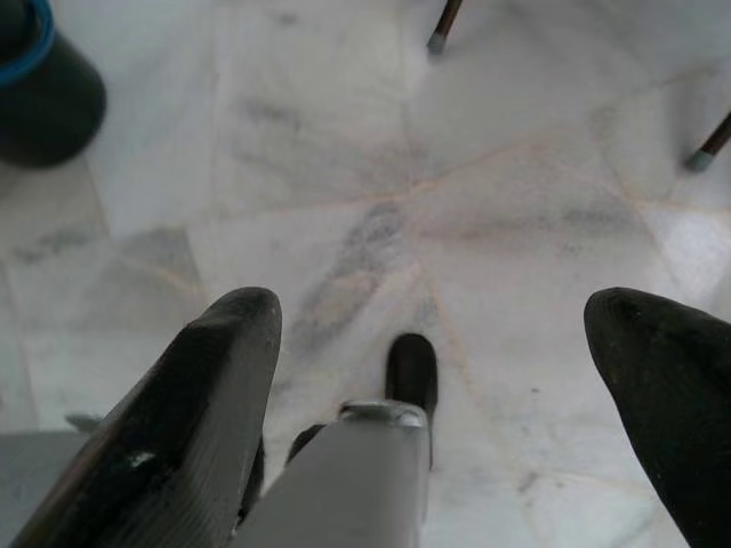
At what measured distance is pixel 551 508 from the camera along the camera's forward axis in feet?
2.068

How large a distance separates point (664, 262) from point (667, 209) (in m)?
0.077

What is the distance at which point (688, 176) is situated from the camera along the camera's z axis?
26.10 inches

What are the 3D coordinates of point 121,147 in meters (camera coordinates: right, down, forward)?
(-0.418, -0.215, 0.828)

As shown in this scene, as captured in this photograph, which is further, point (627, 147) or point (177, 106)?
point (177, 106)

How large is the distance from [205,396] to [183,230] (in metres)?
0.760

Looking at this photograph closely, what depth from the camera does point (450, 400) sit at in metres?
0.664

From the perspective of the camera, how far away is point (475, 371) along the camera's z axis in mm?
665

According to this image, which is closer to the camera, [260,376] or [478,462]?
[260,376]

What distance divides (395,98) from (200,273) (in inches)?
16.49

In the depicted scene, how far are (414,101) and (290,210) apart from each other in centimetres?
26.0

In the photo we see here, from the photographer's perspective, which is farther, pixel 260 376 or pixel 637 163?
pixel 637 163

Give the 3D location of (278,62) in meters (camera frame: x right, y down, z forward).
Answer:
(-0.131, -0.345, 0.775)

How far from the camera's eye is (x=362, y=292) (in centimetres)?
70.1

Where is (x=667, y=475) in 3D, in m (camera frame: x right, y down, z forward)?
(0.052, 0.034, 0.076)

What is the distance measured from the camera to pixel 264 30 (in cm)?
78.8

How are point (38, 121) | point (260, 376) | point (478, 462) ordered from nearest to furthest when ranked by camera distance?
point (260, 376), point (478, 462), point (38, 121)

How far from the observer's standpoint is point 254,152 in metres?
0.760

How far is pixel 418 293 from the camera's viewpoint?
27.13 inches

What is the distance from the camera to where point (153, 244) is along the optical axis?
0.779m

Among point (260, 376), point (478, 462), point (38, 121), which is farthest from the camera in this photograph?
point (38, 121)

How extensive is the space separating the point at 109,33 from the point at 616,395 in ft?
3.388

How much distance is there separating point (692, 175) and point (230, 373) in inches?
31.28
